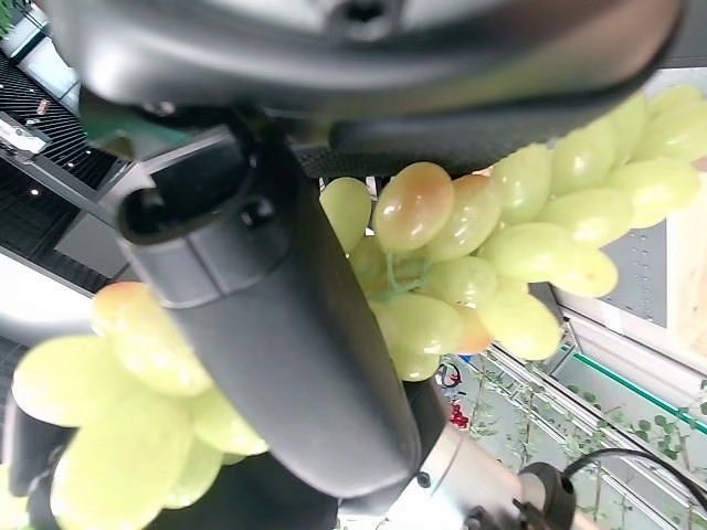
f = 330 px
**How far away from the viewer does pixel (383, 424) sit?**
7.1 cm

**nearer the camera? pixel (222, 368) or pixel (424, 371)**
pixel (222, 368)

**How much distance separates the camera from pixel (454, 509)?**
13.8 cm

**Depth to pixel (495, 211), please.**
10.3 cm

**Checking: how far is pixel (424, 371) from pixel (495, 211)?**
5.6 cm

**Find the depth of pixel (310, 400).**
6.6 cm

